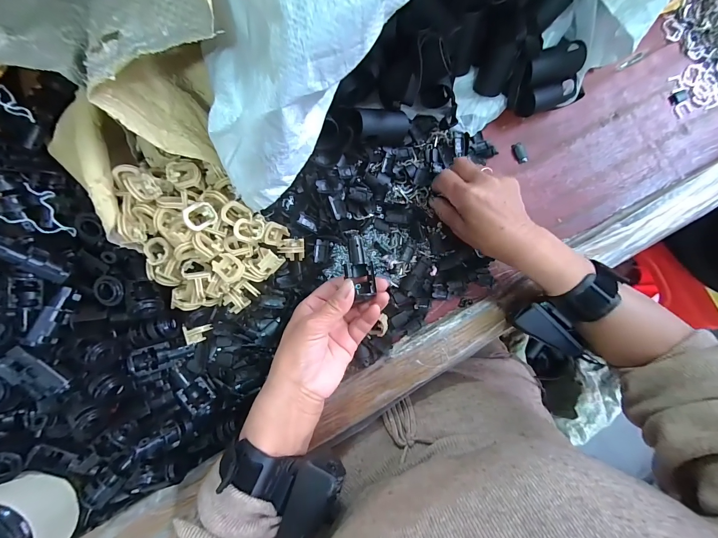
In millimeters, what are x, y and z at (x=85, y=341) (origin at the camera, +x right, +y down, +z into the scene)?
(-251, 67, 279)

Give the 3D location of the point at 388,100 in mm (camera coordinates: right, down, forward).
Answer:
(29, -167, 301)

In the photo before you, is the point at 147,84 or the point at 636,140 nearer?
the point at 147,84

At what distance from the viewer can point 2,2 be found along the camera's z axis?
0.227 m

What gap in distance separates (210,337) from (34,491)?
0.180 meters

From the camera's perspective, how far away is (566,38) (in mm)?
327

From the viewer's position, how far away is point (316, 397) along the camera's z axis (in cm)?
24.9

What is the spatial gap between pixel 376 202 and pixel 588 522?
28.3 centimetres

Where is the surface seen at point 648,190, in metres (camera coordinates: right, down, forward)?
(0.354, -0.096, 0.373)

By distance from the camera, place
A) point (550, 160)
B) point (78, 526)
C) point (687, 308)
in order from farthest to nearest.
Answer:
1. point (687, 308)
2. point (550, 160)
3. point (78, 526)

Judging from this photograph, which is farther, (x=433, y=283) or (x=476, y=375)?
(x=476, y=375)

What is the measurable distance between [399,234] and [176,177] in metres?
0.221

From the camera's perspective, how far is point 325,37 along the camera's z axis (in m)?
0.170

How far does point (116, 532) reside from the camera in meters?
0.293

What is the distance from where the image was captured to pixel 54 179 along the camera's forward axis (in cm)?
29.1

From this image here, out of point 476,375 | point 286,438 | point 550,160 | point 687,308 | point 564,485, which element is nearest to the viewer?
point 564,485

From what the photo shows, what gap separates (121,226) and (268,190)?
4.81 inches

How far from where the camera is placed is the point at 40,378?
0.259 m

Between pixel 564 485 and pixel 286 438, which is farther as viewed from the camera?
pixel 286 438

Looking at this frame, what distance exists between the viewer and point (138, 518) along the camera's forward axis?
11.39 inches

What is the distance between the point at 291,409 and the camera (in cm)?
24.0

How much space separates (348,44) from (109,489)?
1.350 feet

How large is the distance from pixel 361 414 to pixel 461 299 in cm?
16.6
